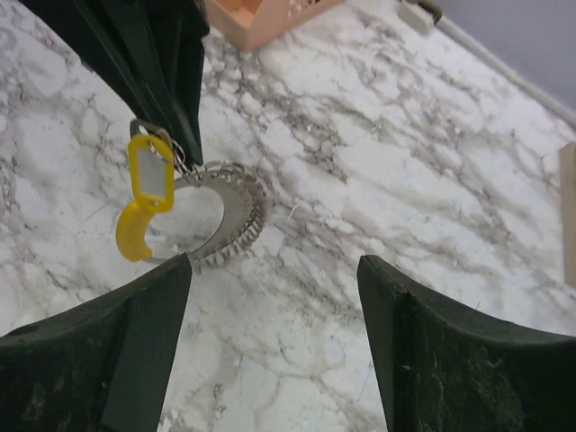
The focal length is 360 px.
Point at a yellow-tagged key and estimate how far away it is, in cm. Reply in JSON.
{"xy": [150, 157], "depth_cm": 17.1}
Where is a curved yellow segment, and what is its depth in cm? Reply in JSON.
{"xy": [135, 220], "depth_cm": 19.5}
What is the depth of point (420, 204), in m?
0.42
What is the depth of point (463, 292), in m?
0.38
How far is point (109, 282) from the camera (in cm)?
35.3
